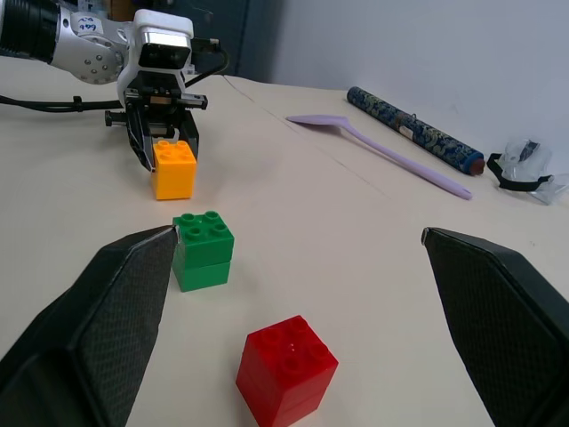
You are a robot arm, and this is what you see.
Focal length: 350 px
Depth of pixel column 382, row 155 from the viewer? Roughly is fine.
Somewhere near 55 centimetres.
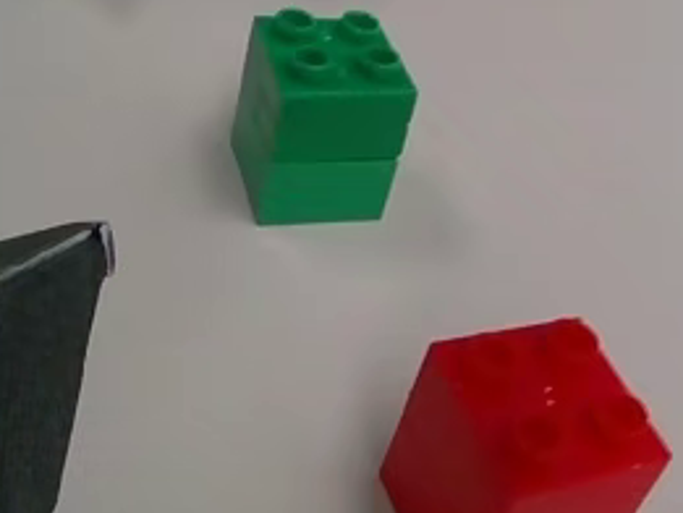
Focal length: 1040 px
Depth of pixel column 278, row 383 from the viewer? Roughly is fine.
Somewhere near 21 centimetres.
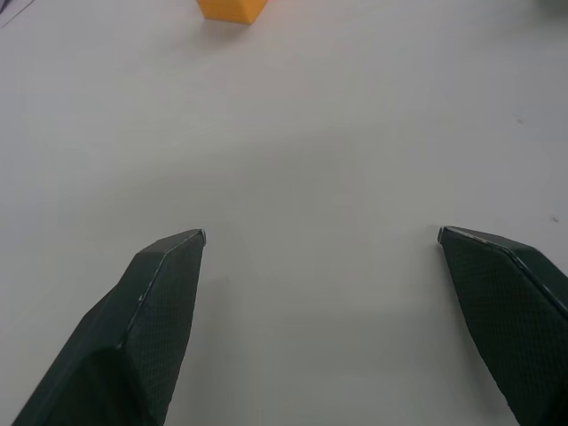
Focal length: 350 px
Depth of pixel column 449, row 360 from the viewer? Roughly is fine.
Somewhere near 9 centimetres.
